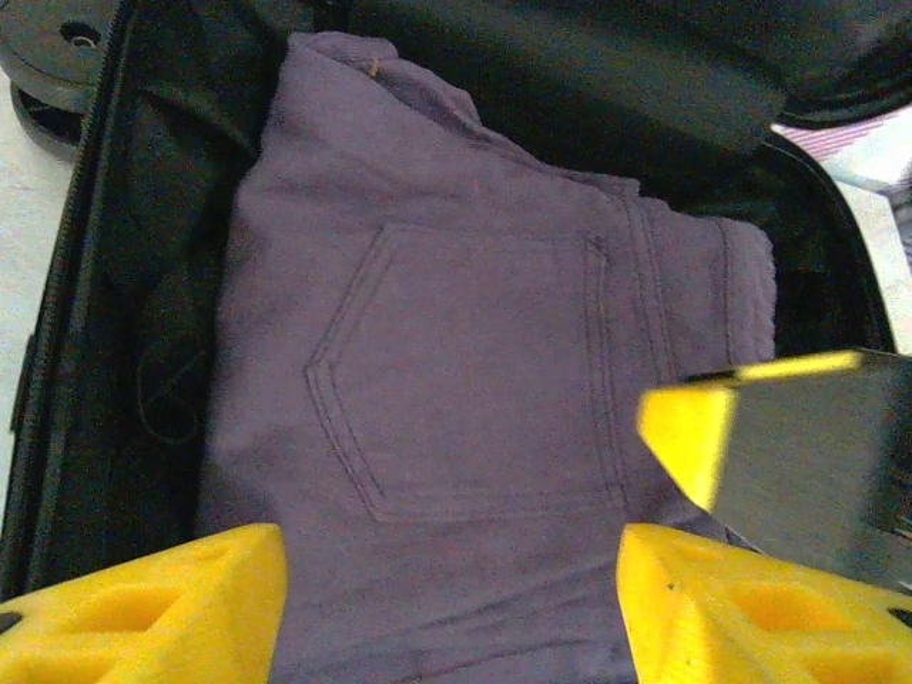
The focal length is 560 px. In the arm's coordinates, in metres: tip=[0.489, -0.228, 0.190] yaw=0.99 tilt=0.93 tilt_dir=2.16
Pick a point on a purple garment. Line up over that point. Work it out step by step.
Purple garment: pixel (453, 312)
Going straight down, the gripper lands at: (295, 558)
Error right in the image ≈ 0.055 m
Error up in the image ≈ 0.097 m
Image right, in the arm's axes = (cos(yaw), sin(yaw)) = (cos(0.99), sin(0.99)) = (0.549, 0.836)
Image up, in the arm's axes = (-sin(yaw), cos(yaw)) = (-0.836, 0.549)
Move = error right * image right + error up * image up = 0.055 * (0.549, 0.836) + 0.097 * (-0.836, 0.549) = (-0.051, 0.099) m
Goal = tip + move = (0.489, -0.228) + (-0.051, 0.099) = (0.438, -0.129) m
Distance to move = sqrt((-0.051)^2 + 0.099^2) = 0.111 m
Lined up already (within 0.02 m)? 0.111 >= 0.02, so no
